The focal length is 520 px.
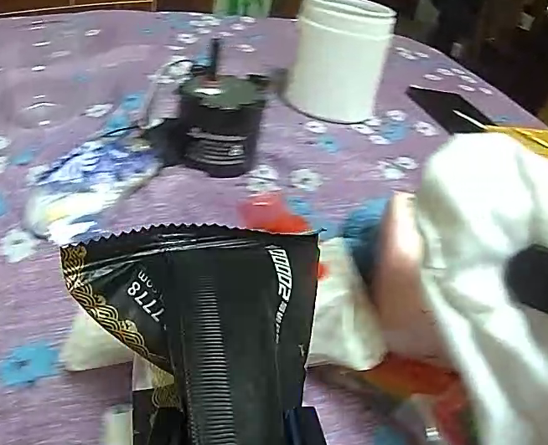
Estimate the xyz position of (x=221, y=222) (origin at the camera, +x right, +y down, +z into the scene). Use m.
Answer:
(-0.030, 0.000, 0.295)

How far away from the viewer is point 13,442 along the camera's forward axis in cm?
16.2

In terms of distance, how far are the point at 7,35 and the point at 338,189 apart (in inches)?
18.39

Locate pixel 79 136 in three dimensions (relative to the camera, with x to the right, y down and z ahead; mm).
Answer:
(-143, -67, 362)

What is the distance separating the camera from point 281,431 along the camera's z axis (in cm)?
9.7

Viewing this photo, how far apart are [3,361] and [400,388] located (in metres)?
0.17

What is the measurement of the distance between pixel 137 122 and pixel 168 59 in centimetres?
17.0

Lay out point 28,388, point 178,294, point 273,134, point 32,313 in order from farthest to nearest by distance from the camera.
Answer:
point 273,134
point 32,313
point 28,388
point 178,294

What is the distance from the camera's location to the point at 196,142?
330mm

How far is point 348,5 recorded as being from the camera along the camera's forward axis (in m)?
0.43

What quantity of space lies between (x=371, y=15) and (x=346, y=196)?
0.18 metres

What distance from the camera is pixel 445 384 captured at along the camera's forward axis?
0.20 metres

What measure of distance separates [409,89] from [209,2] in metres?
0.84

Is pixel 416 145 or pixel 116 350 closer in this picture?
pixel 116 350

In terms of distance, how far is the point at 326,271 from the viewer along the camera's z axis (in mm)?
195

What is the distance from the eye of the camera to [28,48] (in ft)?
1.69

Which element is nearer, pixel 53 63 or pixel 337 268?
pixel 337 268

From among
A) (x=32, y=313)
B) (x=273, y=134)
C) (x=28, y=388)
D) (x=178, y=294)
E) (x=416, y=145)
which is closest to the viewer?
(x=178, y=294)

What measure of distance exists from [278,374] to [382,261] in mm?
111

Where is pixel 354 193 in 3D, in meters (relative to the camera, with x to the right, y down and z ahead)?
(0.055, -0.020, 0.349)

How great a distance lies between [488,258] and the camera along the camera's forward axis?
0.14 meters

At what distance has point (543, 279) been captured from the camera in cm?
13.6

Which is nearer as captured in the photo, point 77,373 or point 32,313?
point 77,373
